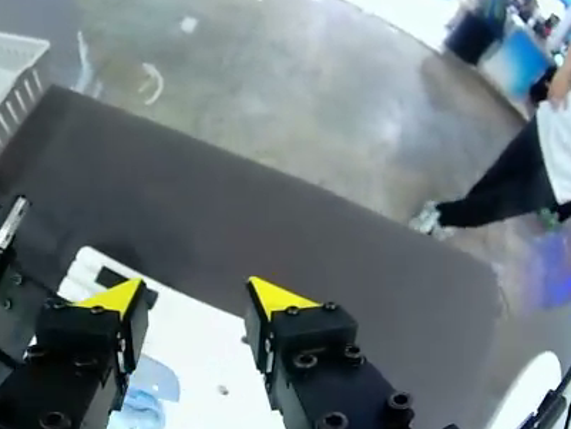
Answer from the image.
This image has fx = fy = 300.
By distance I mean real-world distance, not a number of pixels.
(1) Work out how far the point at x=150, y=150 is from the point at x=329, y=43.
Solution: 176.5 cm.
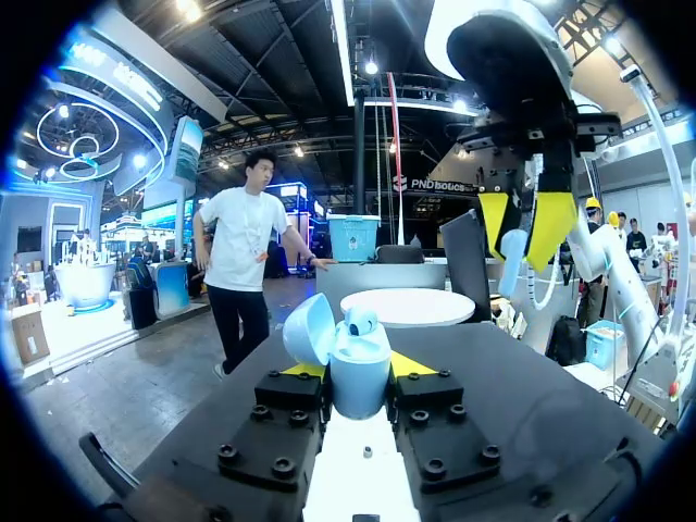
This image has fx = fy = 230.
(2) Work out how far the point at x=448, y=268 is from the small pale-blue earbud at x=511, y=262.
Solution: 145.3 cm.
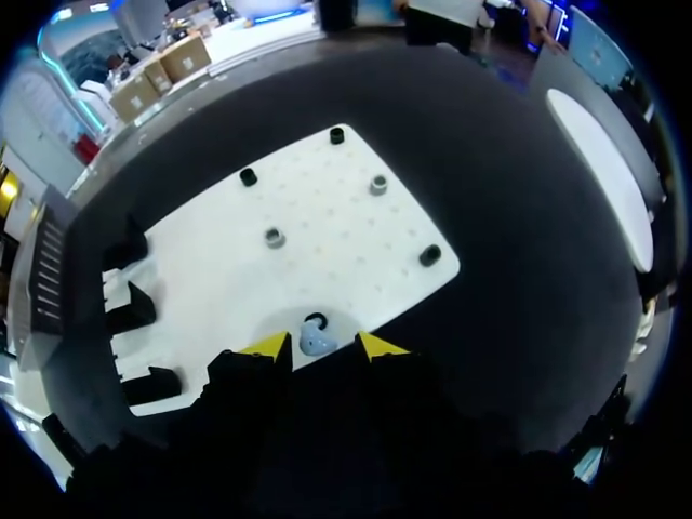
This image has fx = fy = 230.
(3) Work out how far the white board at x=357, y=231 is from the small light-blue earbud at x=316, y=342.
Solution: 7.8 cm.
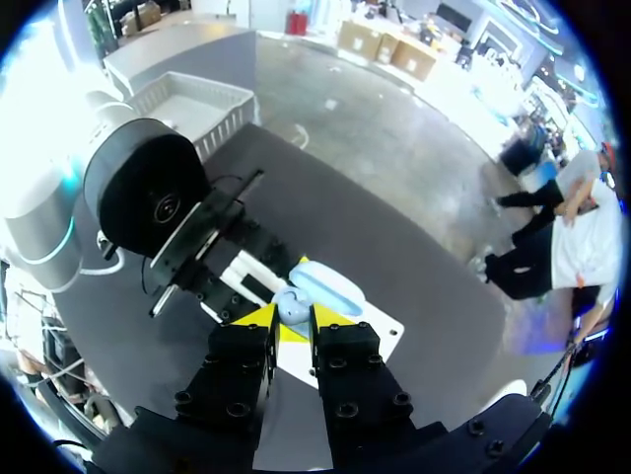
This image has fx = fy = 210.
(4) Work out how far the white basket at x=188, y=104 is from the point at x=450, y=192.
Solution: 174.9 cm.
